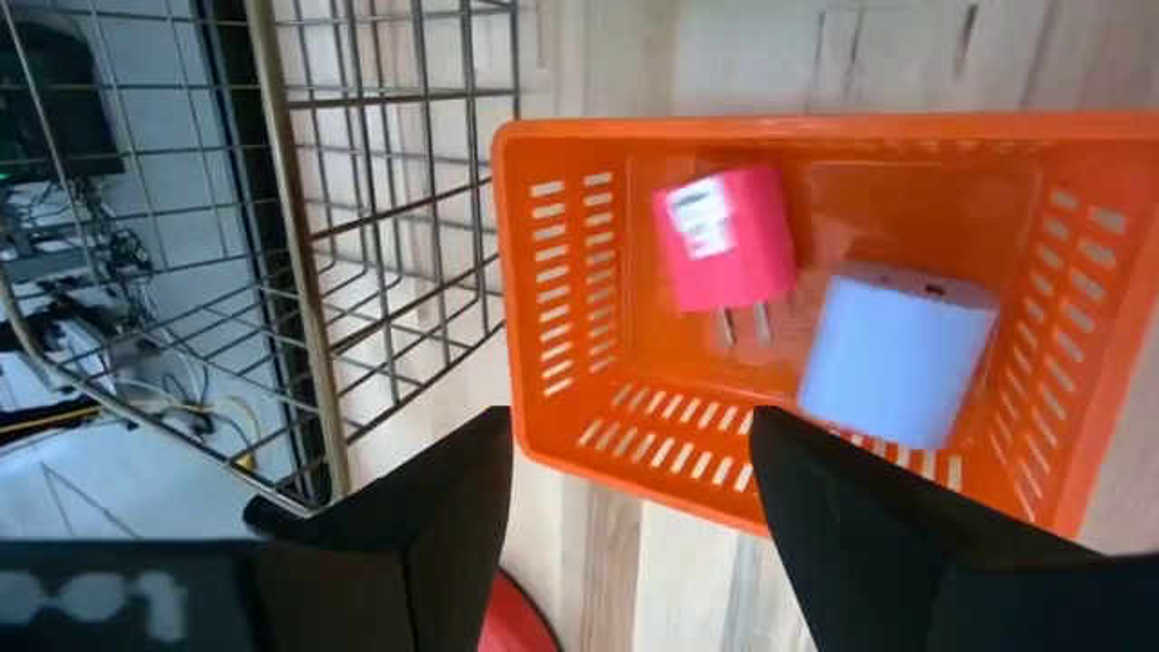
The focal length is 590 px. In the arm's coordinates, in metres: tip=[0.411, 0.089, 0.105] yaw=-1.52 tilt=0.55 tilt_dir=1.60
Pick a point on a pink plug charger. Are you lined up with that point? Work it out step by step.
Pink plug charger: pixel (725, 245)
Spot straight below the gripper: (783, 298)
Error right in the picture ~ -0.009 m
Error up in the picture ~ 0.022 m
Picture right, in the arm's axes = (cos(yaw), sin(yaw)) = (cos(-1.52), sin(-1.52)) = (0.051, -0.999)
Picture up, in the arm's axes = (-sin(yaw), cos(yaw)) = (0.999, 0.051)
Move = error right * picture right + error up * picture up = -0.009 * (0.051, -0.999) + 0.022 * (0.999, 0.051) = (0.022, 0.010) m
Target = tip + move = (0.411, 0.089) + (0.022, 0.010) = (0.433, 0.099) m
Length of the move = sqrt(0.022**2 + 0.010**2) = 0.024 m
Lined up (within 0.02 m)? 0.024 >= 0.02, so no
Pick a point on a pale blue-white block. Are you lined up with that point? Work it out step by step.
Pale blue-white block: pixel (897, 354)
Spot straight below the gripper: (783, 298)
Error right in the picture ~ 0.038 m
Error up in the picture ~ -0.004 m
Picture right, in the arm's axes = (cos(yaw), sin(yaw)) = (cos(-1.52), sin(-1.52)) = (0.051, -0.999)
Picture up, in the arm's axes = (-sin(yaw), cos(yaw)) = (0.999, 0.051)
Move = error right * picture right + error up * picture up = 0.038 * (0.051, -0.999) + (-0.004) * (0.999, 0.051) = (-0.002, -0.038) m
Target = tip + move = (0.411, 0.089) + (-0.002, -0.038) = (0.409, 0.051) m
Length of the move = sqrt((-0.002)**2 + (-0.038)**2) = 0.038 m
Lined up (within 0.02 m)? 0.038 >= 0.02, so no
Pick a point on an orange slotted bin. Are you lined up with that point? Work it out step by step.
Orange slotted bin: pixel (580, 272)
Spot straight below the gripper: (783, 298)
Error right in the picture ~ -0.065 m
Error up in the picture ~ 0.005 m
Picture right, in the arm's axes = (cos(yaw), sin(yaw)) = (cos(-1.52), sin(-1.52)) = (0.051, -0.999)
Picture up, in the arm's axes = (-sin(yaw), cos(yaw)) = (0.999, 0.051)
Move = error right * picture right + error up * picture up = -0.065 * (0.051, -0.999) + 0.005 * (0.999, 0.051) = (0.002, 0.065) m
Target = tip + move = (0.411, 0.089) + (0.002, 0.065) = (0.413, 0.154) m
Length of the move = sqrt(0.002**2 + 0.065**2) = 0.065 m
Lined up (within 0.02 m)? 0.065 >= 0.02, so no
